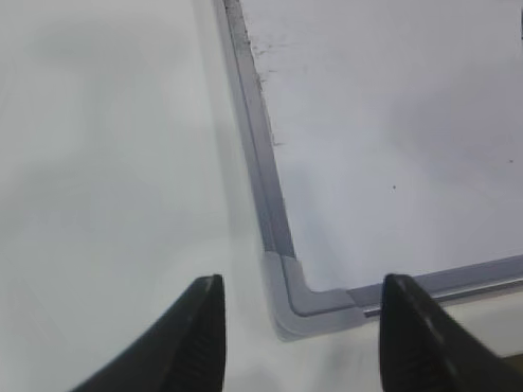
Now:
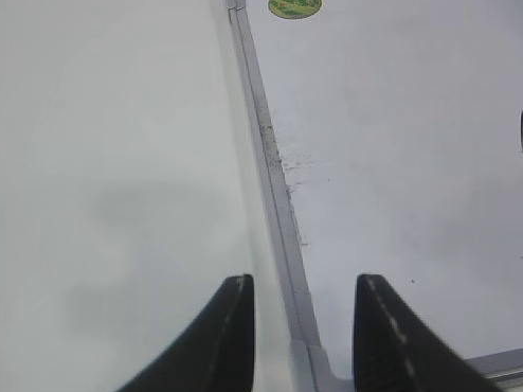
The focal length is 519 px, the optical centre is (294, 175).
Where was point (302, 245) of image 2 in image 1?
[275, 145]
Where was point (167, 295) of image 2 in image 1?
[124, 200]
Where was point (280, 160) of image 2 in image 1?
[248, 41]
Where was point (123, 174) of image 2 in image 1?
[60, 53]
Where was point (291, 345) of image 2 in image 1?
[264, 256]
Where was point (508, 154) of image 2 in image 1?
[505, 40]
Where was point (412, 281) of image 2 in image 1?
[393, 186]
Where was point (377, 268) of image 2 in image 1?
[357, 172]
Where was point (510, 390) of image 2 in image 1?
[486, 298]
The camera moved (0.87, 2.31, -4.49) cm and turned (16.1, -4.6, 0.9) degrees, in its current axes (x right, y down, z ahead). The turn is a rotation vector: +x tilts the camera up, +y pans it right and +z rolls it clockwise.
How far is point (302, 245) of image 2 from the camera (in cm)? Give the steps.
In image 1: (275, 145)
Lens distortion: small
Corrected for the turn = (275, 145) rotated by (-16.1, 4.6, -0.9) degrees = (318, 293)
Shift in y = 293 - 245 = 48 px
Pixels from centre = 293 - 175 = 118 px
Depth = (focal length * move down - pixels from centre * move ahead) / shift = (519 * 2.31 - 118 * (-4.49)) / 48 = (1198.89 - (-529.82)) / 48 = 1728.71 / 48 = 36.0 cm
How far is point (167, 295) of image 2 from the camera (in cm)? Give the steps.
In image 1: (124, 200)
Lens distortion: small
Corrected for the turn = (124, 200) rotated by (-16.1, 4.6, -0.9) degrees = (163, 352)
Shift in y = 352 - 295 = 57 px
Pixels from centre = 352 - 175 = 177 px
Depth = (focal length * move down - pixels from centre * move ahead) / shift = (519 * 2.31 - 177 * (-4.49)) / 57 = (1198.89 - (-794.73)) / 57 = 1993.62 / 57 = 35.0 cm
